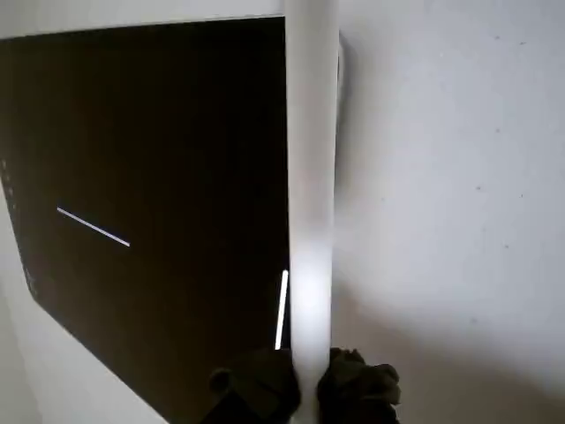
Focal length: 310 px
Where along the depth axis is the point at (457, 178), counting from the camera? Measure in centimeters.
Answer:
8.5
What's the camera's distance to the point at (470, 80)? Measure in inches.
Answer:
3.1
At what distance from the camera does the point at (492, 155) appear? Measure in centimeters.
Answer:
8.0
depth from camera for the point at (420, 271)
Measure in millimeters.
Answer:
97
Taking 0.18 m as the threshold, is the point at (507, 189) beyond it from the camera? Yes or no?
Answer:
No.
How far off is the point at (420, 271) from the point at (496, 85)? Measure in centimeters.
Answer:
5.4
